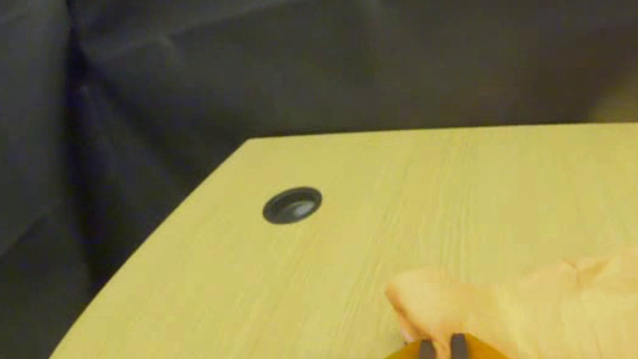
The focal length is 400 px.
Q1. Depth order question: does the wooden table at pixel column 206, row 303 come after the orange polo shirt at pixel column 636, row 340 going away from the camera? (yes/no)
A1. yes

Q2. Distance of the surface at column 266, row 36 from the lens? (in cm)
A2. 47.3 cm

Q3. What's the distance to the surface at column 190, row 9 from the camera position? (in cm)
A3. 49.9 cm

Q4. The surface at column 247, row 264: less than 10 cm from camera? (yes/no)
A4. no

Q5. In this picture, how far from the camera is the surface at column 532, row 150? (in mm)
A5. 325 mm

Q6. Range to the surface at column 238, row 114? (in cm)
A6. 57.3 cm

